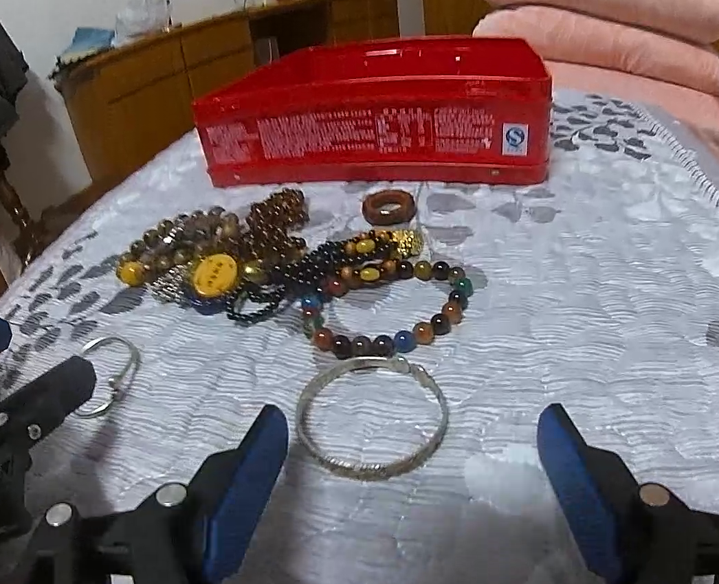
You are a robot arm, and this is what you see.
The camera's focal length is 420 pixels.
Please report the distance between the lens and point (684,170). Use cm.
23.9cm.
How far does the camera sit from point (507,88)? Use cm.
20.5cm.
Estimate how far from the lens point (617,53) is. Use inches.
27.5in.
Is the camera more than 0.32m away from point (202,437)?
No.
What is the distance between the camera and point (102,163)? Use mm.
1504mm.
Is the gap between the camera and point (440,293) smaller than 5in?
No.
